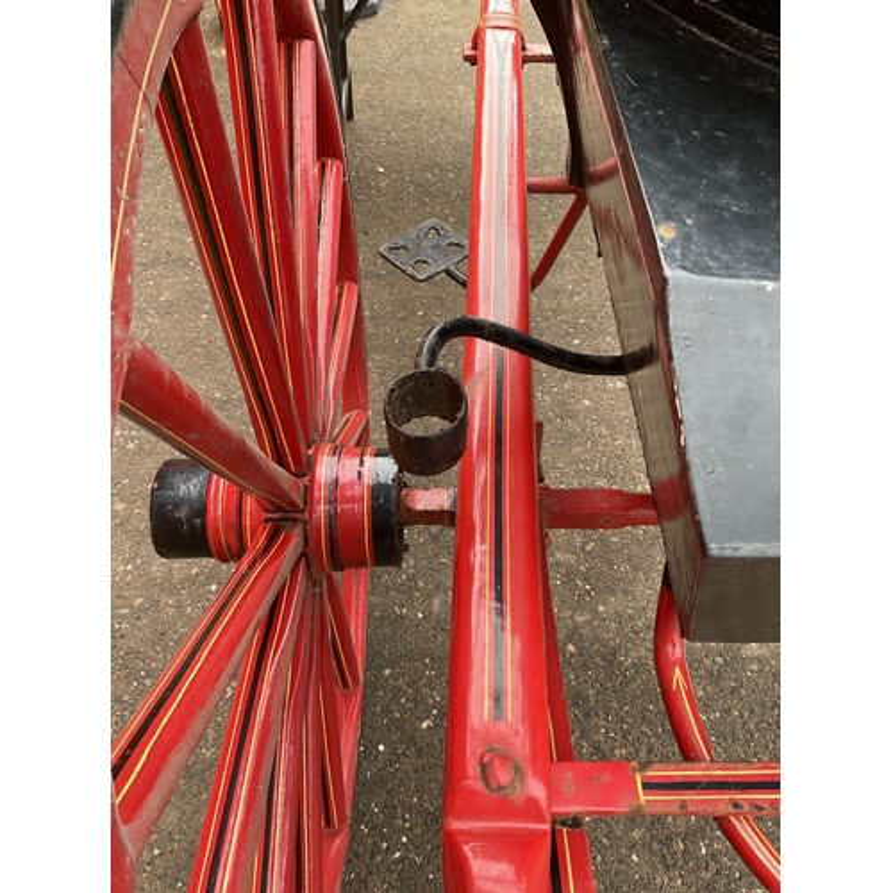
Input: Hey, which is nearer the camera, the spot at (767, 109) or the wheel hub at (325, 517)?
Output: The spot at (767, 109) is in front.
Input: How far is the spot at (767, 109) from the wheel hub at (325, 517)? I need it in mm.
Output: roughly 503 mm
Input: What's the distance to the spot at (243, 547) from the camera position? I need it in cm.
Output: Somewhere near 110.9 cm.
